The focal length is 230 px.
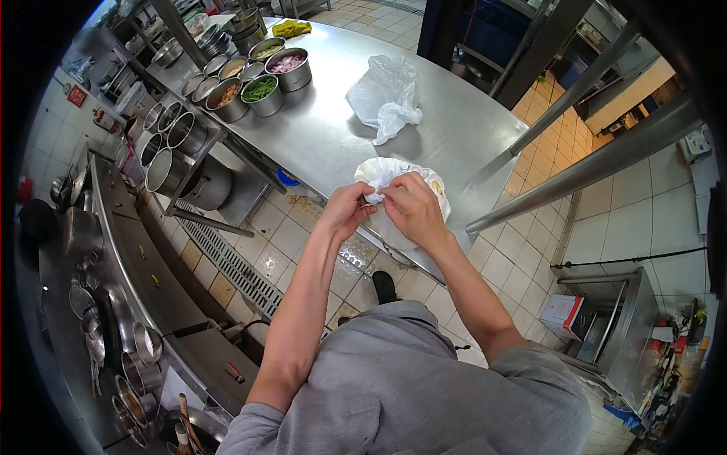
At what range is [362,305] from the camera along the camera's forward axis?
4.418 feet

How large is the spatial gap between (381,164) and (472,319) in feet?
1.158

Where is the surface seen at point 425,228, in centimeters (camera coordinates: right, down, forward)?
(8.4, -1.7, 35.2)

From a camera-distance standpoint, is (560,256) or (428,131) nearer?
(428,131)

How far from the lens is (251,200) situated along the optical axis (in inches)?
49.76

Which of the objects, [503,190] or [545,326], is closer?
[503,190]

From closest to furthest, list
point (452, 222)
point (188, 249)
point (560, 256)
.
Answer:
point (452, 222) < point (560, 256) < point (188, 249)

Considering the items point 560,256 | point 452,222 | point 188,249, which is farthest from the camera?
point 188,249

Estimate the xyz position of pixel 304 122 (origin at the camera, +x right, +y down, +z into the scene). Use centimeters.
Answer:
(-19.0, -33.7, 58.9)

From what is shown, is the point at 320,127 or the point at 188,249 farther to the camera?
the point at 188,249

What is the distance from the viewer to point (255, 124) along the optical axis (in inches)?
23.69

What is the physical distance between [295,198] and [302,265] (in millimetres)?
1193

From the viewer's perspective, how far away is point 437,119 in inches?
22.87

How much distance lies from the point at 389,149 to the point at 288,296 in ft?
1.434

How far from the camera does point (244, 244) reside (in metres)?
1.416

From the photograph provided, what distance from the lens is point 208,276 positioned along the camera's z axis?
1343 mm

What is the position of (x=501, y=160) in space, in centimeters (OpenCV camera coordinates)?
(37.5, -22.7, 56.3)

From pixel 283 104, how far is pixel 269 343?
0.671 metres

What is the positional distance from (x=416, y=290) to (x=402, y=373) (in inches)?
45.01

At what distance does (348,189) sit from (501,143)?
1.682ft

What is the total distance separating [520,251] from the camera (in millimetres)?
1348

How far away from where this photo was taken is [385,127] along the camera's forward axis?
1.699 feet

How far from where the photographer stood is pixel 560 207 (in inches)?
53.20
